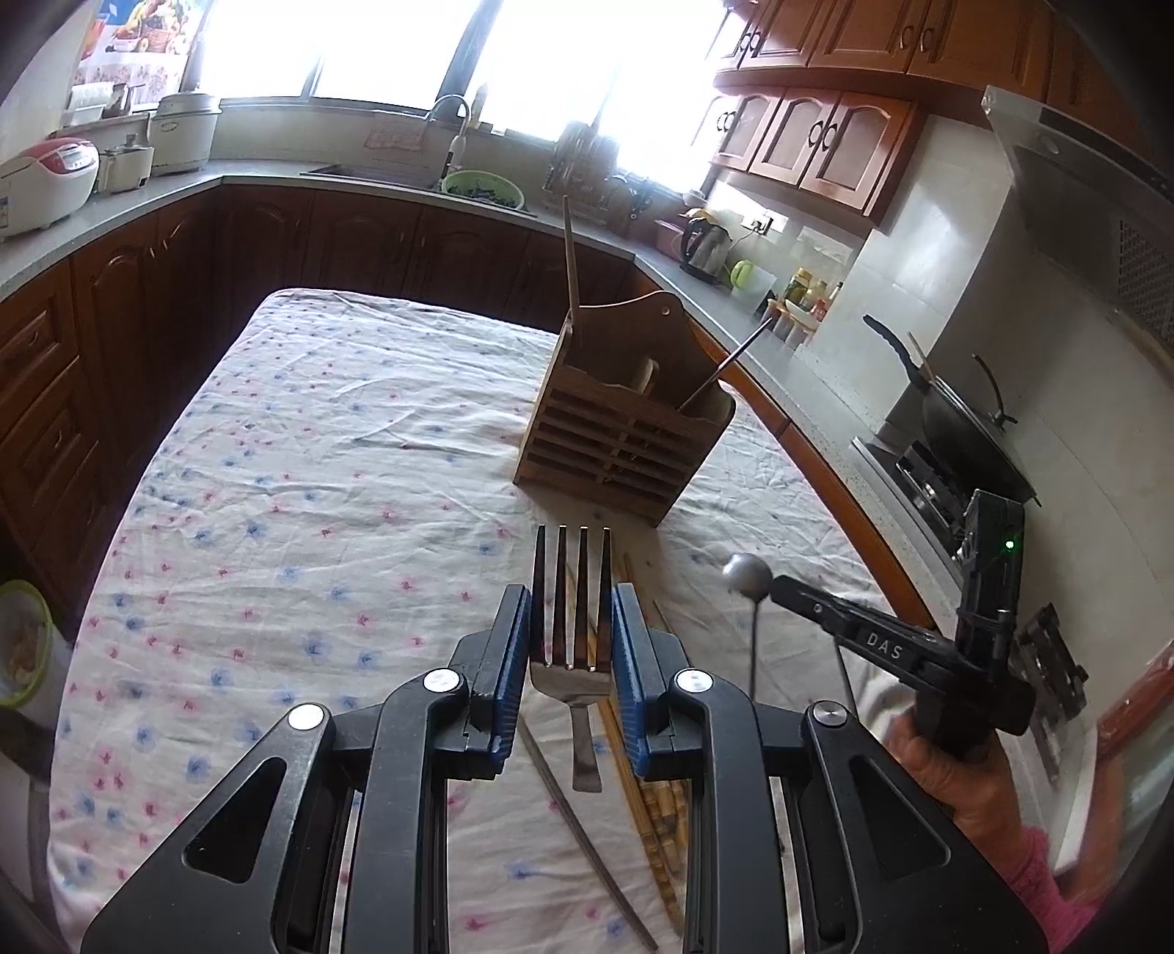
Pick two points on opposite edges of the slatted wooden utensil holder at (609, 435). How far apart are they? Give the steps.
True size ~ 19.0 cm
Opposite edges: (597, 500), (662, 291)
Apparent size = sqrt((662 - 597)**2 + (500 - 291)**2) = 219 px
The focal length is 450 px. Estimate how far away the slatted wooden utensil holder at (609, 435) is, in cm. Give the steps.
Depth = focal length * true size / apparent size = 450 * 19.0 / 219 = 39.0 cm
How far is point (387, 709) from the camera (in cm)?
6.9
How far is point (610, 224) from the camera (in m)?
1.652
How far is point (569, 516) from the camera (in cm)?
38.2
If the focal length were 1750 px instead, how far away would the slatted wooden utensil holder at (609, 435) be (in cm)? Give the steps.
Depth = focal length * true size / apparent size = 1750 * 19.0 / 219 = 151.8 cm
